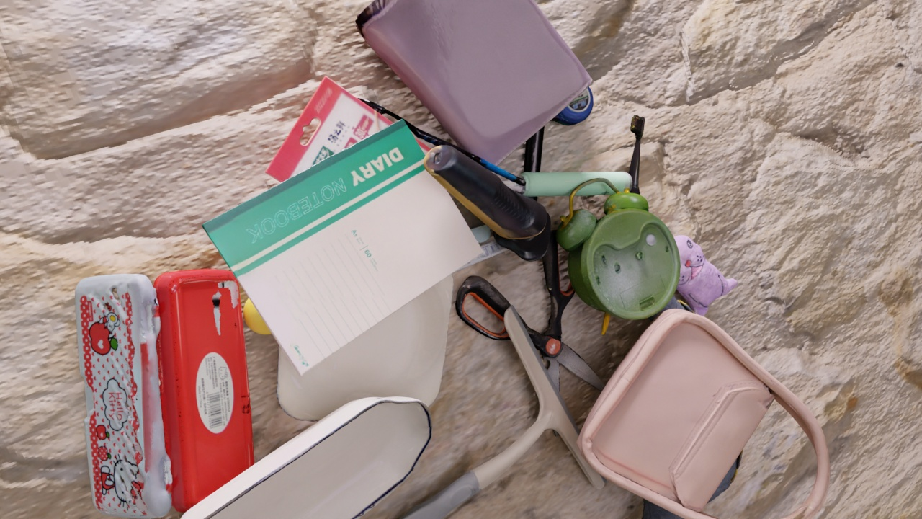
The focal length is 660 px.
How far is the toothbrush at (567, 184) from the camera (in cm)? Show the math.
Edges: (525, 184), (631, 183)
True size across the view ≈ 11.3 cm
Size in pixels = √((631 − 525)² + (184 − 183)²) = 106 px
Distance from the camera = focal length × true size / size in pixels = 660 × 11.3 / 106 = 70.4 cm
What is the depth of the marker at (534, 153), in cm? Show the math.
Edges: (542, 127), (538, 172)
True size across the view ≈ 4.9 cm
Size in pixels = √((542 − 538)² + (172 − 127)²) = 45 px
Distance from the camera = focal length × true size / size in pixels = 660 × 4.9 / 45 = 71.9 cm
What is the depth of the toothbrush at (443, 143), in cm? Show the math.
Edges: (360, 100), (525, 184)
True size across the view ≈ 18.0 cm
Size in pixels = √((525 − 360)² + (184 − 100)²) = 185 px
Distance from the camera = focal length × true size / size in pixels = 660 × 18.0 / 185 = 64.2 cm
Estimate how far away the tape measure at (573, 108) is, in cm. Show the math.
Edges: (551, 120), (588, 86)
True size across the view ≈ 5.6 cm
Size in pixels = √((588 − 551)² + (120 − 86)²) = 50 px
Distance from the camera = focal length × true size / size in pixels = 660 × 5.6 / 50 = 73.9 cm
